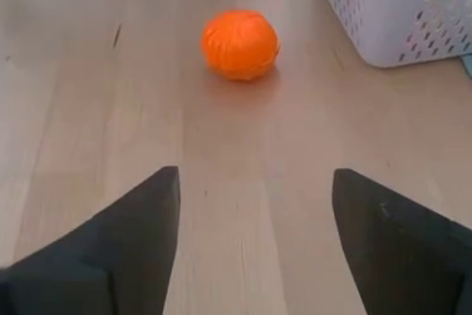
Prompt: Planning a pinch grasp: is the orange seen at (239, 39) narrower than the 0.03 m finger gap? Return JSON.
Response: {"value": false}

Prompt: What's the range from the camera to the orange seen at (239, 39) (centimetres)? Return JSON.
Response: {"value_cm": 26.4}

